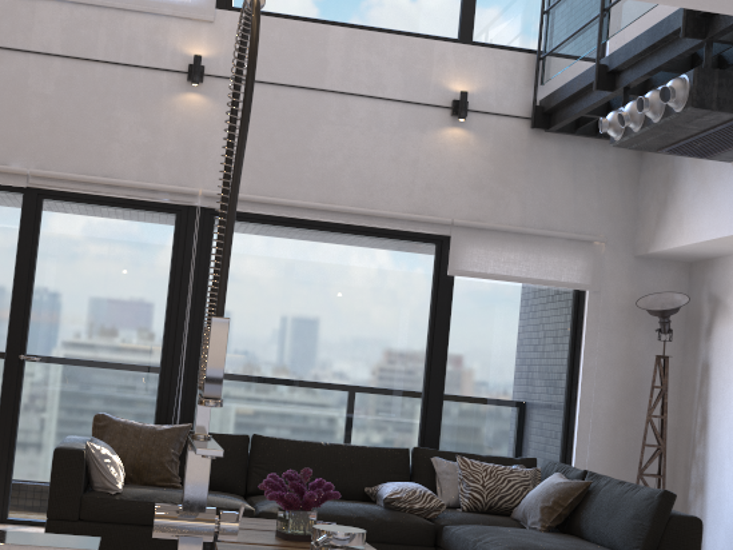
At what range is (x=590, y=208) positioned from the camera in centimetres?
784

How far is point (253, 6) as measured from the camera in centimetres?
142

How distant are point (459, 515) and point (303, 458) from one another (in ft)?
3.29

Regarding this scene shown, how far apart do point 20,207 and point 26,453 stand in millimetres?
1502

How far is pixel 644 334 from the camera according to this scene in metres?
7.84

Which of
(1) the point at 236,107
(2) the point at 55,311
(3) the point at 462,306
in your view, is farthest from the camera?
(3) the point at 462,306

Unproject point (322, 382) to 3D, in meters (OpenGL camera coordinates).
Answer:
(-0.28, -0.68, -7.50)

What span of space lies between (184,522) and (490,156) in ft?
20.8

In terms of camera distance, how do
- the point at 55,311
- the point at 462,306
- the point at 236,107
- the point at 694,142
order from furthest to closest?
the point at 462,306 > the point at 55,311 > the point at 694,142 > the point at 236,107

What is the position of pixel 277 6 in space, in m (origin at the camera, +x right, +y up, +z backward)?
(-0.57, 1.72, -7.61)

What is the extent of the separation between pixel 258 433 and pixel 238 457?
0.62 m

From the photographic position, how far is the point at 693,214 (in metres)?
7.07

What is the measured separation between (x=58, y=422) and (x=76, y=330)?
0.57 metres

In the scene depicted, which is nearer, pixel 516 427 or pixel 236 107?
pixel 236 107

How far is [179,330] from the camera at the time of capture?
7.30 m

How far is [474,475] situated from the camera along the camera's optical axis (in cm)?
672

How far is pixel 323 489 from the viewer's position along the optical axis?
5.07 meters

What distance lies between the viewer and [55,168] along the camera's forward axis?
284 inches

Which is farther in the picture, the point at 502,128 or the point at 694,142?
the point at 502,128

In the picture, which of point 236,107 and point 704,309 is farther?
point 704,309

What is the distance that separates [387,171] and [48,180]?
2.12 metres

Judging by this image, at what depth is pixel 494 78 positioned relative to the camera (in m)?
7.78

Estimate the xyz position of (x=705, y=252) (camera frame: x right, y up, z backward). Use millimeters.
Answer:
(2093, 134, -7388)
